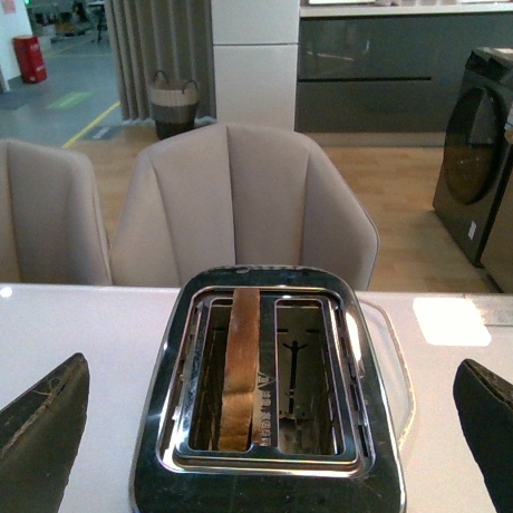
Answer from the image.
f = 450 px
L/R offset to the bread seen at (242, 339) from the tips?
=> Roughly 0.3 centimeters left.
Tell me the sideways offset of the chrome toaster seen at (309, 463) relative to the end effector.
=> Around 3.3 centimeters right.
In the direction the fingers point, how far is the chrome toaster seen at (309, 463) ahead of the jaws?
=> Around 8.3 centimeters forward.
In the wrist cam, what up/down offset separates the end effector's pointing axis from the chrome toaster seen at (309, 463)?
=> Around 14.3 centimeters down, I think.
Along the line the hand is pointing, how far ahead of the fingertips does the bread seen at (242, 339) lie?
=> Roughly 14.3 centimeters.
